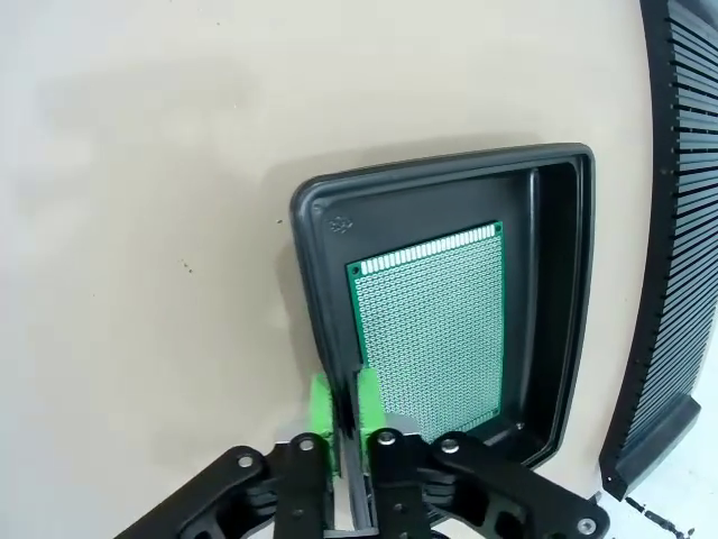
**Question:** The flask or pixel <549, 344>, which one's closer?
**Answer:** Not in the image.

**Question:** Where in the image do you see the tray, and how far from the camera (in inches)?
**Answer:** <449, 168>, 5 inches

